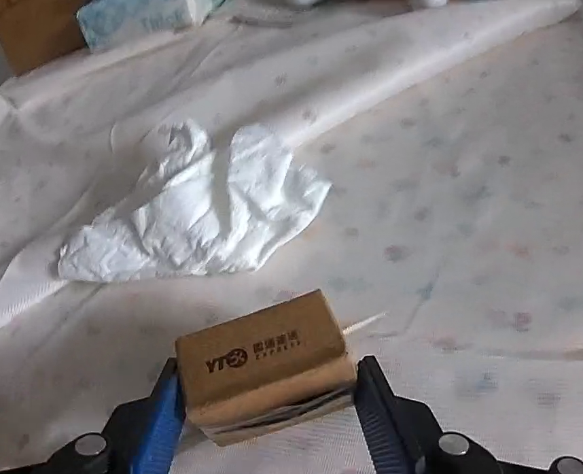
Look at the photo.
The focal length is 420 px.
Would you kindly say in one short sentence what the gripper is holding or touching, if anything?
The gripper is holding a small brown cardboard box.
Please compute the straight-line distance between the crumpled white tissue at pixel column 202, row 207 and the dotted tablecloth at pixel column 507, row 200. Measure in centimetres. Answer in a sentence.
I get 13.1 cm.
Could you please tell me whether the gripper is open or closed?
Partly open
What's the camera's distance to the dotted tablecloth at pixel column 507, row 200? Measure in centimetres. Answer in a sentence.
Its depth is about 16.7 cm.
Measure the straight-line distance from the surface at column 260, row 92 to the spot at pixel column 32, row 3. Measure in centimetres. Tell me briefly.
Somewhere around 39.1 cm.
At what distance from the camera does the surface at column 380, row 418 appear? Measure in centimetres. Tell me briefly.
Roughly 9.3 cm.
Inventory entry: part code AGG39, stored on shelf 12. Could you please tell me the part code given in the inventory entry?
AGG39
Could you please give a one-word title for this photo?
Gripping
